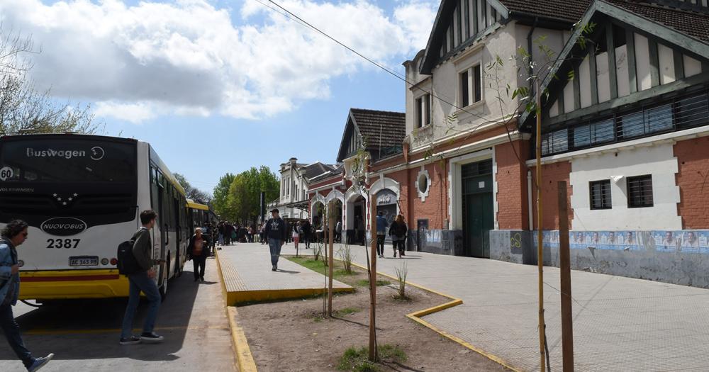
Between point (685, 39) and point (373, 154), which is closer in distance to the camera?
point (685, 39)

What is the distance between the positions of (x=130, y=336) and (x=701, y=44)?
11.4m

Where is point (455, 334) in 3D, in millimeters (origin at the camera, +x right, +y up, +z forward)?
(1232, -1816, 6062)

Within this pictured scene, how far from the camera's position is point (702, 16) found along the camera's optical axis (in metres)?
12.8

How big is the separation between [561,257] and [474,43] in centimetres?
1526

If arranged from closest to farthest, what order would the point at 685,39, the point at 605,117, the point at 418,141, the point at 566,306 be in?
the point at 566,306 < the point at 685,39 < the point at 605,117 < the point at 418,141

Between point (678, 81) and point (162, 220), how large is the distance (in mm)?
10996

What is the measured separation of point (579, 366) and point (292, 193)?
46.1 m

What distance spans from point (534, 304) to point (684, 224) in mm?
4884

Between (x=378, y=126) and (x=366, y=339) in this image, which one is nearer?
(x=366, y=339)

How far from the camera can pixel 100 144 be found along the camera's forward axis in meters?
7.74

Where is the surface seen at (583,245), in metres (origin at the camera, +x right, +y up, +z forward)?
(6.02, -1.57, 13.08)

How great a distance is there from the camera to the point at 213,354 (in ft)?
20.2

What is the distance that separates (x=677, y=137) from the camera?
1052 centimetres

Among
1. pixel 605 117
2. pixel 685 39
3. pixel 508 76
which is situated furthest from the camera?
pixel 508 76

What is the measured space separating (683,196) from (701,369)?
720 centimetres

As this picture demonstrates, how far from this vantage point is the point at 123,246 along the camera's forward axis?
6.51 meters

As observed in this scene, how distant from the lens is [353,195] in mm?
28750

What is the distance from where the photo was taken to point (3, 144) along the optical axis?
7453mm

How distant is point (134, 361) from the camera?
5723 mm

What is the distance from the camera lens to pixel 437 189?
65.5 ft

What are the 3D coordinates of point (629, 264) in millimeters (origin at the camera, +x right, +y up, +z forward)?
(6465, -1847, 11664)

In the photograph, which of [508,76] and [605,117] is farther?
[508,76]
